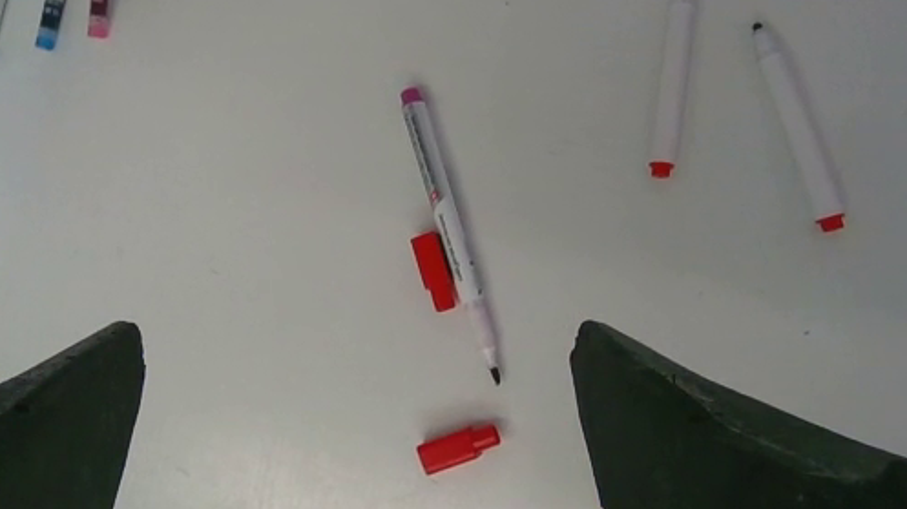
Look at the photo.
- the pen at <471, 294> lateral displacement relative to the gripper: 1.9 inches right
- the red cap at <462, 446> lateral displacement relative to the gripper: 1.7 inches right
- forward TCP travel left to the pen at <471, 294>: 3.8 inches
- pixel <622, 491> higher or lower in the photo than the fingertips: lower
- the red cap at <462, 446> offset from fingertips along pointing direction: 1.6 inches
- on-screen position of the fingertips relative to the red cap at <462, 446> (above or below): above
